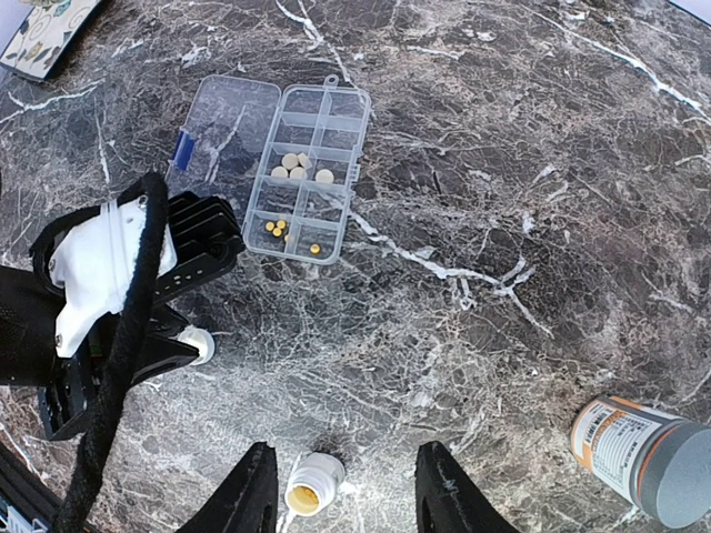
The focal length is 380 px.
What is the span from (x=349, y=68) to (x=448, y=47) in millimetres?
83

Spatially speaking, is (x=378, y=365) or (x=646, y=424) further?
(x=378, y=365)

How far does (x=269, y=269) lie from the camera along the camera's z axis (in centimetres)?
26.0

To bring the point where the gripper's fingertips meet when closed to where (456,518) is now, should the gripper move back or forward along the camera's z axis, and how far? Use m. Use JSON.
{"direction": "back", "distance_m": 0.031}

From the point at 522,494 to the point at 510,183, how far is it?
0.714 feet

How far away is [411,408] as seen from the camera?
233 mm

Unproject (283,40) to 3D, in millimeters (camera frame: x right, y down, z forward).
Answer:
(-53, -197, 288)

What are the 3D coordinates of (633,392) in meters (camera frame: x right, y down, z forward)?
(0.207, 0.090, 0.209)

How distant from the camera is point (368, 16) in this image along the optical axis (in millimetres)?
281

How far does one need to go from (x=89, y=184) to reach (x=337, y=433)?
30.8 centimetres

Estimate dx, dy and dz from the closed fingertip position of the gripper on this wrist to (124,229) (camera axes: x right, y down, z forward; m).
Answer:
(-0.086, -0.067, 0.037)

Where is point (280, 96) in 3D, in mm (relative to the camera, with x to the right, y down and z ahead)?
(-51, -136, 279)

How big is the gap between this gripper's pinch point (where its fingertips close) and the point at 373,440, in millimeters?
154

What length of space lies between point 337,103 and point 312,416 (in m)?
0.222

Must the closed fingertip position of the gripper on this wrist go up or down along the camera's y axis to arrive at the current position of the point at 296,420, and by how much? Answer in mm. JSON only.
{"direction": "down", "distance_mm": 51}

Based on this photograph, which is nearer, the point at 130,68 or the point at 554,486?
the point at 554,486

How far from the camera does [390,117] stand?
0.264 m

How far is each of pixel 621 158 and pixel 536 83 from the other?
8.9 cm

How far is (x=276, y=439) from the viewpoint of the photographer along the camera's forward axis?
0.795 feet

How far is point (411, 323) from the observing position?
24.1 cm

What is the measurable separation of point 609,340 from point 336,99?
263 mm

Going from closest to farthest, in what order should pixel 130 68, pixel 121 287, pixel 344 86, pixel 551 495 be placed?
1. pixel 121 287
2. pixel 551 495
3. pixel 344 86
4. pixel 130 68

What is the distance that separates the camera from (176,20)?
31.5cm

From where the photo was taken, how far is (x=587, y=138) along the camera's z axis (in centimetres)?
23.9

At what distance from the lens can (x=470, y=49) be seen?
26.3 centimetres

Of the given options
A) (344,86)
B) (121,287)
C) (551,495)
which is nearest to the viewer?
(121,287)

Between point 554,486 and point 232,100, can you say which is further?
point 232,100
